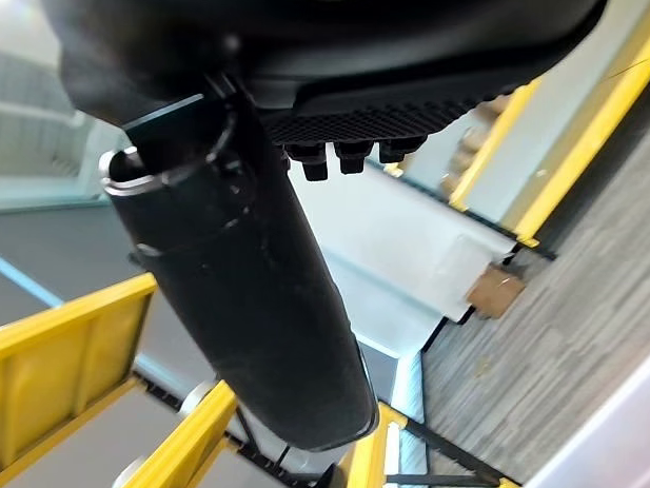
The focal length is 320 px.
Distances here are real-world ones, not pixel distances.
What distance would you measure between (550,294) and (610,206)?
0.47 meters

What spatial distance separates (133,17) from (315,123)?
0.03 m

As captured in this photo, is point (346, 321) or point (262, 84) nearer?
point (262, 84)

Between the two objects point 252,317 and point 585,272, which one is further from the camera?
point 585,272

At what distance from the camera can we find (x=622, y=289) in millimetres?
1140

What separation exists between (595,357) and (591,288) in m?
0.33

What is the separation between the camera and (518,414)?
1348mm

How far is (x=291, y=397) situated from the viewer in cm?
7.1

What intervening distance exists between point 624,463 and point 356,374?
0.51 m

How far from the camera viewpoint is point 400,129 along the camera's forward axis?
0.07 meters

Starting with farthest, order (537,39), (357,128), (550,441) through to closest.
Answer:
(550,441), (357,128), (537,39)

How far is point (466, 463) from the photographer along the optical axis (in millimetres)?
845

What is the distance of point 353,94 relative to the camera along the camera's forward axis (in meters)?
0.05

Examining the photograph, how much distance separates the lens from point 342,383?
72mm

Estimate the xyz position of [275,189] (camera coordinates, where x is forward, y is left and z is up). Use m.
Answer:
(0.057, 0.009, 0.010)

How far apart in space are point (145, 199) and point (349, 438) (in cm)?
7.2

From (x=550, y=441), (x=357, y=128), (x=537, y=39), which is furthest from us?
(x=550, y=441)

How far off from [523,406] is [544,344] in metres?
0.29

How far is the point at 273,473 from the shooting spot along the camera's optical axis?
3.477 ft

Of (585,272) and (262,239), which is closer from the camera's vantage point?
(262,239)

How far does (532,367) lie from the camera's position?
1.42m

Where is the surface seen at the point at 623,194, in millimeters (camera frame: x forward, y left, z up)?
(1395, -1289, 214)

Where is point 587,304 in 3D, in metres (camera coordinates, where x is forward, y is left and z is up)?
(1.275, -1.043, -0.239)
